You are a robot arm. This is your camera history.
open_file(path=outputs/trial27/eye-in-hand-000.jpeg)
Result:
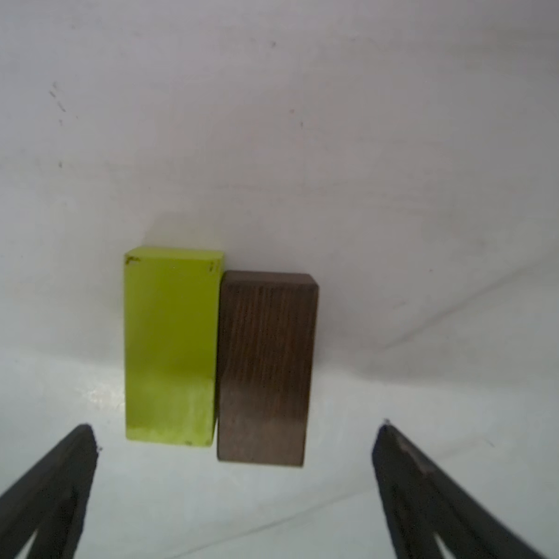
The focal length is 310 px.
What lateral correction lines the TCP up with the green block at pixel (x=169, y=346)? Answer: left 19 millimeters
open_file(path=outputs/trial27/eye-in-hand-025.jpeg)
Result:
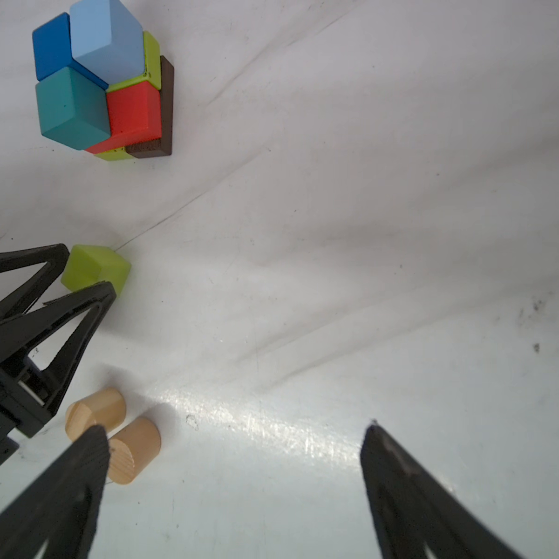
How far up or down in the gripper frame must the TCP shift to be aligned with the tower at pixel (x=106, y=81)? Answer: up 95 millimeters
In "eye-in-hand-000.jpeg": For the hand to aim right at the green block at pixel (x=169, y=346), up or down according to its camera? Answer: up
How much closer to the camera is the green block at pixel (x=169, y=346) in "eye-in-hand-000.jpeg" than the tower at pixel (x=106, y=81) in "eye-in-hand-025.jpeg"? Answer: 104 millimeters
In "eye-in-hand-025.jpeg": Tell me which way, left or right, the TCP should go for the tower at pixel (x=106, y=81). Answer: left
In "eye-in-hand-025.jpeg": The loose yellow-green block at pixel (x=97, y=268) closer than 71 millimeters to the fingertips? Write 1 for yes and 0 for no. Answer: 0
